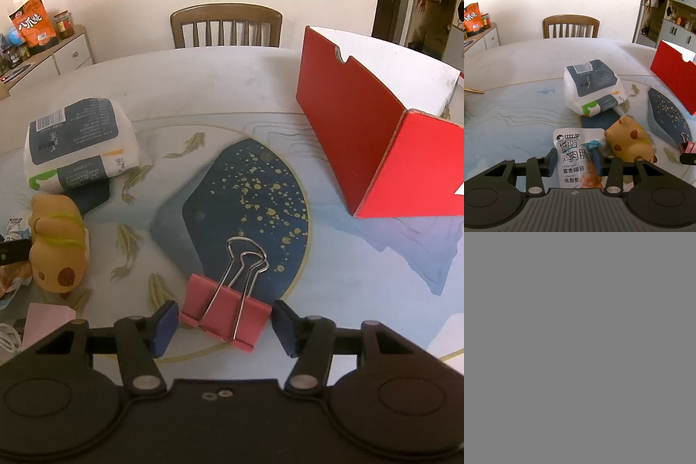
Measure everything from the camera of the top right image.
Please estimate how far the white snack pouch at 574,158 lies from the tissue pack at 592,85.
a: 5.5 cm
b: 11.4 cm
b

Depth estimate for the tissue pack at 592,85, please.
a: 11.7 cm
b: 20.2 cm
b

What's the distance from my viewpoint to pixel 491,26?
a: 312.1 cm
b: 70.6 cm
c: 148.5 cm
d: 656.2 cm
b

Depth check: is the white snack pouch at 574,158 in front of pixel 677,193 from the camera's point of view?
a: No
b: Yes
a

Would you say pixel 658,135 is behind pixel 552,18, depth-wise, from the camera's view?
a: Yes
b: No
b

